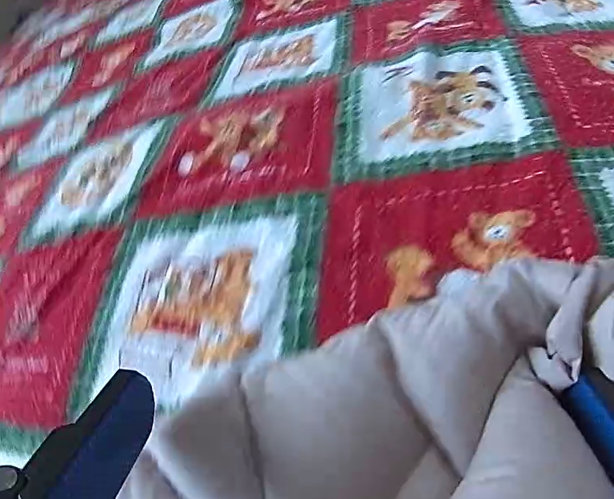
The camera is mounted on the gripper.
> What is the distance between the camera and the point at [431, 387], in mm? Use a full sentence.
The depth of the point at [431, 387] is 96mm.
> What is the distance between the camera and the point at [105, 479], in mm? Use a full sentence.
In this image, the depth of the point at [105, 479] is roughly 80mm.
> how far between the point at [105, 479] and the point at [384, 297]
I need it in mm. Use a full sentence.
A straight line from the point at [105, 479] to the point at [384, 297] would be 87mm long.
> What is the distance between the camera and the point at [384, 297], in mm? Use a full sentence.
Relative to the camera, the point at [384, 297] sits at a depth of 135mm.
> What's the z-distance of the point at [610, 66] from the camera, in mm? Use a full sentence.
The point at [610, 66] is at a depth of 171mm.
